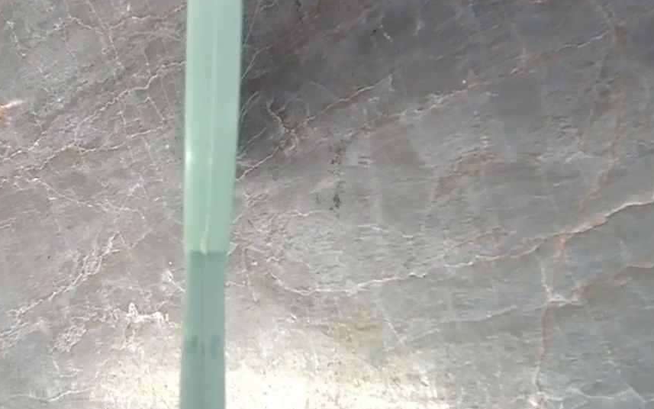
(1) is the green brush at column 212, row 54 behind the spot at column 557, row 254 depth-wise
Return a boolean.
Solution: false
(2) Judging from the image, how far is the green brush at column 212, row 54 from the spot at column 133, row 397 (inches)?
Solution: 8.1 in or so.
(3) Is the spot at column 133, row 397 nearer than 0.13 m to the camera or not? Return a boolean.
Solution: false
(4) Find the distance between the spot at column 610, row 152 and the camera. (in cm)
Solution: 21.2 cm or so.
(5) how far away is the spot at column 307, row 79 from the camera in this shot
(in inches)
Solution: 8.5 in or so.
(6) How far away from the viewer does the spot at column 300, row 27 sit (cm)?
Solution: The spot at column 300, row 27 sits about 21.4 cm away.
